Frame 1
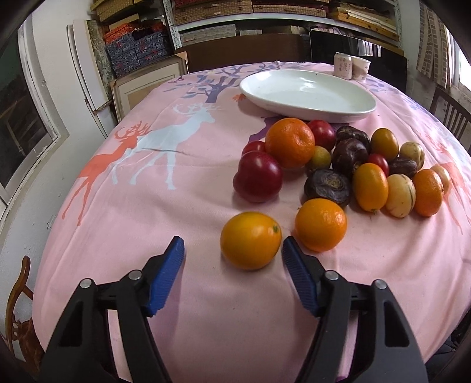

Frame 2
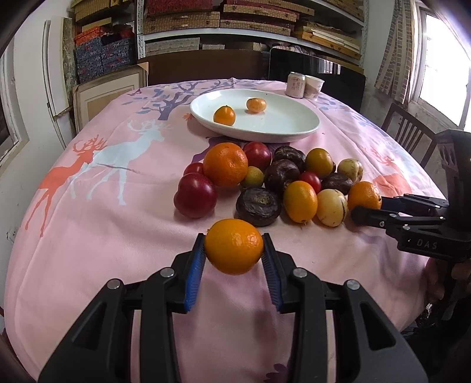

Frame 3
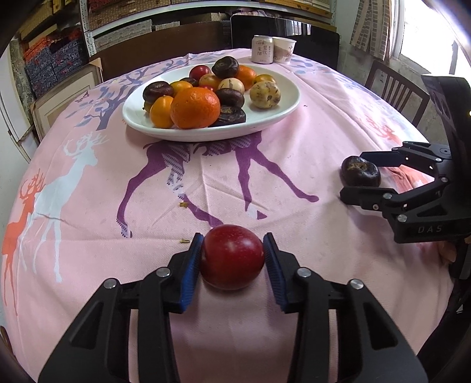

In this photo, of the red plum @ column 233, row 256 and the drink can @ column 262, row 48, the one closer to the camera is the red plum.
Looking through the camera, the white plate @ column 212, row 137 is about 16.5 cm away.
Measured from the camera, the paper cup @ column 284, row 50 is 39.0 cm away.
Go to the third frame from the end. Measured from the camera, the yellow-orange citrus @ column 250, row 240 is 10.0 cm away.
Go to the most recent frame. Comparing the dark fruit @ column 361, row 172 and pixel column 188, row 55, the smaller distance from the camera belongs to the dark fruit @ column 361, row 172.
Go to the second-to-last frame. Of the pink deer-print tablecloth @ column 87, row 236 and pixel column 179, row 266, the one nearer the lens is pixel column 179, row 266.
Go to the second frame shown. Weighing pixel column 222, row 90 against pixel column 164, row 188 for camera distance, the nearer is pixel column 164, row 188.
